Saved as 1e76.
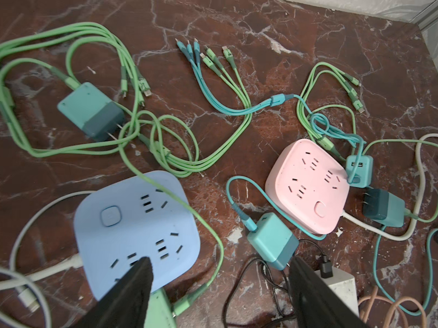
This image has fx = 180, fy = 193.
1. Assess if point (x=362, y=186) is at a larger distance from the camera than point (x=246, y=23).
no
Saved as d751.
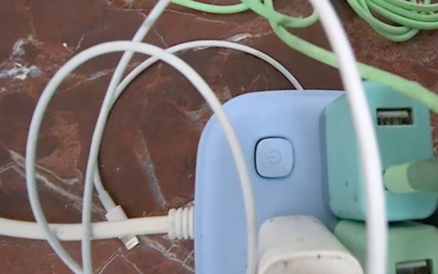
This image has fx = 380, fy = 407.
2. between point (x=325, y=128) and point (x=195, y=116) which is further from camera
point (x=195, y=116)
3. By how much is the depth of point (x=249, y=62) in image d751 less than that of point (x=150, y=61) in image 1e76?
5.0 centimetres
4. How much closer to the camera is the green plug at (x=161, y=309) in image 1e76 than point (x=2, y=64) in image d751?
4.9 centimetres
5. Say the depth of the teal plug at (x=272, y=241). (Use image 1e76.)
20.7 centimetres
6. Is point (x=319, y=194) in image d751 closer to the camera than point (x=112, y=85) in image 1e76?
yes
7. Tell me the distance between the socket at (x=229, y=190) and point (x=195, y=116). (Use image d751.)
5.8 centimetres
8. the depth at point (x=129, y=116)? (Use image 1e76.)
22.6 centimetres
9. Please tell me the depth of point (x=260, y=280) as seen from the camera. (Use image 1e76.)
22.1 centimetres
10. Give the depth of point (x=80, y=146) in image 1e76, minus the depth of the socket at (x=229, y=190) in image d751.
3.3 centimetres
